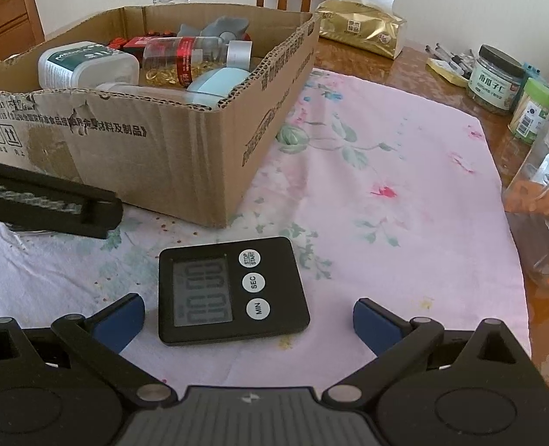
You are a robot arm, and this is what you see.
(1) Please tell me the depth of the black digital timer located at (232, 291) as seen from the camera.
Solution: 14.7cm.
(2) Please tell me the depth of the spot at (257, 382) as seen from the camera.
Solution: 12.8cm.
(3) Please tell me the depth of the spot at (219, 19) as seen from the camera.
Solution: 25.4cm.
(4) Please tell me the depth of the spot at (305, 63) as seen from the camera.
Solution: 26.7cm.
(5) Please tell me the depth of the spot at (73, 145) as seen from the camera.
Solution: 15.1cm.
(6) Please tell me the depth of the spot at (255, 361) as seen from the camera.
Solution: 13.3cm.
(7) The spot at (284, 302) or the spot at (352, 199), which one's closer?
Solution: The spot at (284, 302).
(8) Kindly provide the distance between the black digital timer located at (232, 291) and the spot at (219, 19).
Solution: 24.7cm.
